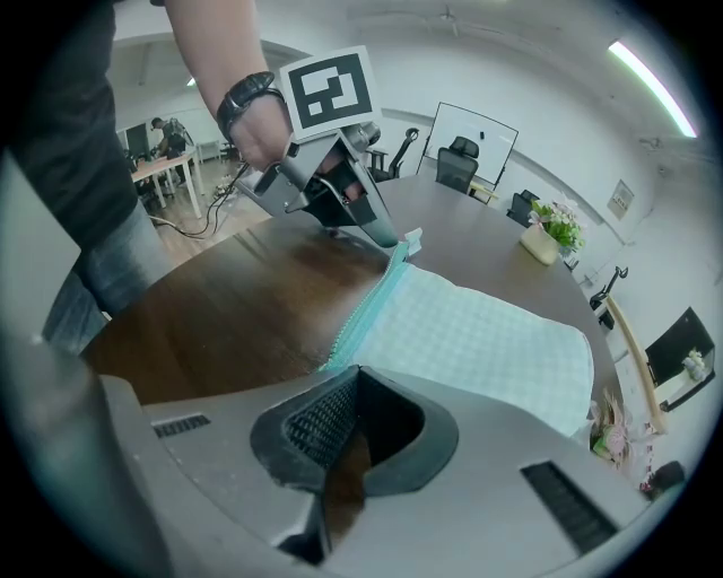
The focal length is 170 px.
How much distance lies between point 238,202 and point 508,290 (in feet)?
10.420

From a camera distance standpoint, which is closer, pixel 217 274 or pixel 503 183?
pixel 217 274

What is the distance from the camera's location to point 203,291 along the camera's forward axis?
0.151 meters

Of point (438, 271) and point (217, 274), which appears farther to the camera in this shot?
point (438, 271)

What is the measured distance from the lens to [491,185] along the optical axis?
6.918ft

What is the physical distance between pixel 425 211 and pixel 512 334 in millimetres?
334

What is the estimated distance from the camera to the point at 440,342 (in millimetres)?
153

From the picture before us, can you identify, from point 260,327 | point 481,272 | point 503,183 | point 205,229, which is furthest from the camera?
point 503,183

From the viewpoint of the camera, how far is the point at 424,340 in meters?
0.154

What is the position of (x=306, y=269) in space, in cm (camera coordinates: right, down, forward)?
(-6.4, -1.9, 19.7)

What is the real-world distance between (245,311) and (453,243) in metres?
0.347

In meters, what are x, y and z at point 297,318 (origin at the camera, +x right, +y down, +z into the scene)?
(-0.059, 0.031, 0.152)

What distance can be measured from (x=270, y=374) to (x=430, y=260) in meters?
0.247

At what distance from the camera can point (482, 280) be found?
237 mm

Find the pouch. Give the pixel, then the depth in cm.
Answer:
(487, 340), 15.9 cm

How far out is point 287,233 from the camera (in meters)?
0.240

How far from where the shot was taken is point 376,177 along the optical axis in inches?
89.53

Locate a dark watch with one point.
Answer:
(244,97)

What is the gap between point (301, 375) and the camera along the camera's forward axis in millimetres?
122
